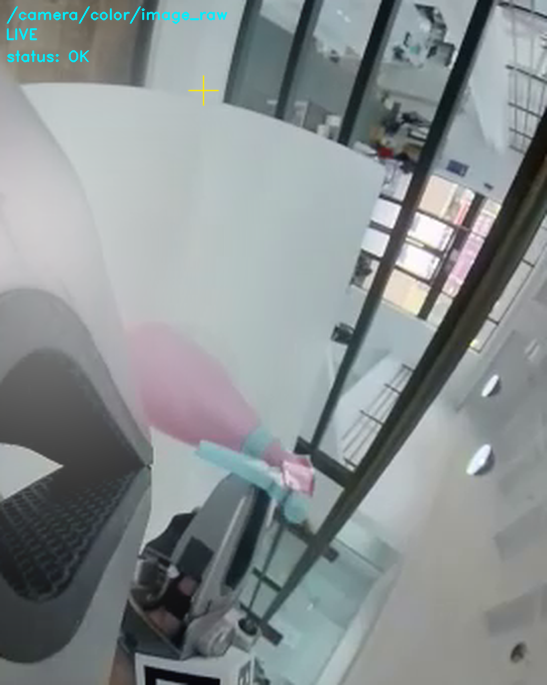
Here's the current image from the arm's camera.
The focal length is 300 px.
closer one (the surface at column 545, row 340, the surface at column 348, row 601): The surface at column 348, row 601.
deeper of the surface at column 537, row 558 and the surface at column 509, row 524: The surface at column 509, row 524.
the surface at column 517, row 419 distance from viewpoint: 5.71 metres.
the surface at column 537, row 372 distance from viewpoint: 5.34 metres.
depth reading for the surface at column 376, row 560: 4.90 metres.
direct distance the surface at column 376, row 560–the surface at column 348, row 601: 1.05 metres.
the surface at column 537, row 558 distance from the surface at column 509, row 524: 1.20 metres.
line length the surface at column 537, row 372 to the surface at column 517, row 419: 1.20 metres.
